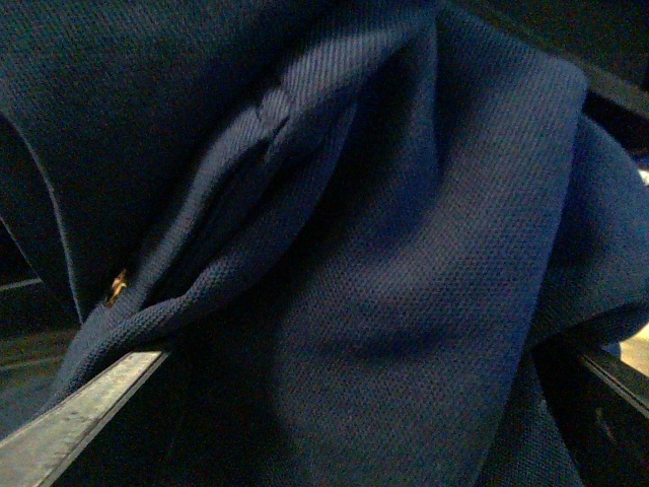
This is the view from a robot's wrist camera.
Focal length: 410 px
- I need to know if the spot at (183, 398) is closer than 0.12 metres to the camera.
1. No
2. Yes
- 2. Yes
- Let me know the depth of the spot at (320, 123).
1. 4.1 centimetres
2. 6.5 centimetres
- 2. 6.5 centimetres
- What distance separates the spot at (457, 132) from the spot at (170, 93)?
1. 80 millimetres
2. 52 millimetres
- 2. 52 millimetres
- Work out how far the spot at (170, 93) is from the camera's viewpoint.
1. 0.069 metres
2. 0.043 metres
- 1. 0.069 metres
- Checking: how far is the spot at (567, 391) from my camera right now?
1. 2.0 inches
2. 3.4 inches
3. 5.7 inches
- 2. 3.4 inches
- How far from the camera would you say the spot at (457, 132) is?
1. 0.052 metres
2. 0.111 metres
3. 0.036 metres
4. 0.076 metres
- 4. 0.076 metres
